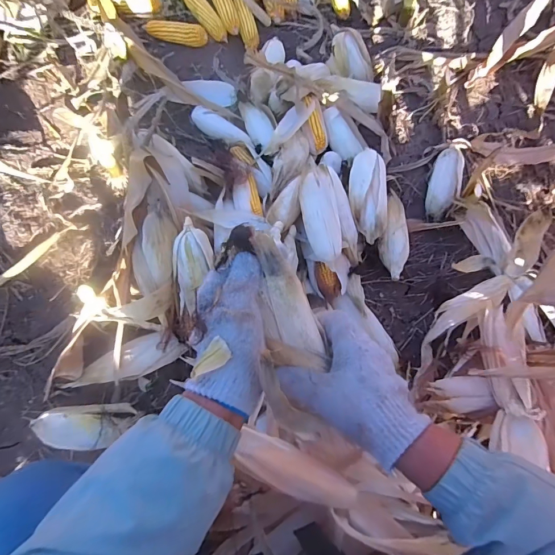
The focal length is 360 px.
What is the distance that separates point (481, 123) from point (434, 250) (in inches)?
16.95

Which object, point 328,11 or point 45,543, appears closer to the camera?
point 45,543

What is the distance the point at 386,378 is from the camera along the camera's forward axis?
34.3 centimetres

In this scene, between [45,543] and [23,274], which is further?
[23,274]

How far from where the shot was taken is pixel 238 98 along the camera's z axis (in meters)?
0.94

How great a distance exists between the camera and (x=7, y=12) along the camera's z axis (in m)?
0.92

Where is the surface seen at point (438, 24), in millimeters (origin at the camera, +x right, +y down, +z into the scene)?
(474, -745, 1050)

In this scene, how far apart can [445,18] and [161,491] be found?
135.2cm

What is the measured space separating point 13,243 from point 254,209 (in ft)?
1.82

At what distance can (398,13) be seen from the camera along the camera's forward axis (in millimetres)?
1013

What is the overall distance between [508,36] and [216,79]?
0.81m

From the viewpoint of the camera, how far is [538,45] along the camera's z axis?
0.98 m

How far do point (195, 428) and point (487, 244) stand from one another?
753 millimetres

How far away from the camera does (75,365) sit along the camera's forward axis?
69.0 cm

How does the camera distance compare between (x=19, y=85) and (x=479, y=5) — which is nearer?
(x=19, y=85)

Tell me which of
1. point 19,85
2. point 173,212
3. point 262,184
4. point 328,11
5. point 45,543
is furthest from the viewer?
point 328,11

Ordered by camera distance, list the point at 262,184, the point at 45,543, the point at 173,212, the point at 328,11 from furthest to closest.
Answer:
the point at 328,11 > the point at 262,184 > the point at 173,212 > the point at 45,543

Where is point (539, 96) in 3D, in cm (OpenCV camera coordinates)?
(64.6, -44.7, 88.0)

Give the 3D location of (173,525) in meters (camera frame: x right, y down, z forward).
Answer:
(-0.075, 0.179, 0.258)

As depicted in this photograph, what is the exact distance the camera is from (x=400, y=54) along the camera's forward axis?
1.00 m

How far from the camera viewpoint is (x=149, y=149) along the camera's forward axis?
29.71 inches

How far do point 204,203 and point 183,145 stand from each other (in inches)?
7.36

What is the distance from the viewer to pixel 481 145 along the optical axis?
92.6 centimetres
